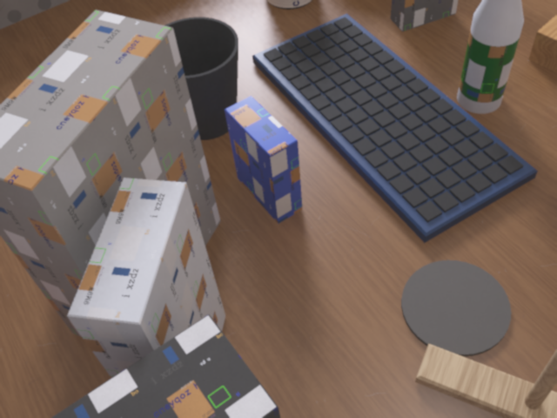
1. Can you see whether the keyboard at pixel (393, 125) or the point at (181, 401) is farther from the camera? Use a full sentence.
Seen from the camera, of the keyboard at pixel (393, 125) and the point at (181, 401) the further one is the keyboard at pixel (393, 125).
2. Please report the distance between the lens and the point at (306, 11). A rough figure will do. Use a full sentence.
The range from the camera to the point at (306, 11) is 76 cm.
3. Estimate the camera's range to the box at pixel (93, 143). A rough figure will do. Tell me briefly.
The depth of the box at pixel (93, 143) is 36 cm.
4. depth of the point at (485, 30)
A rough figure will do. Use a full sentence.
The point at (485, 30) lies at roughly 56 cm from the camera.
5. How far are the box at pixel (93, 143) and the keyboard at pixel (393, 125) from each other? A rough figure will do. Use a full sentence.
The distance of the box at pixel (93, 143) from the keyboard at pixel (393, 125) is about 33 cm.
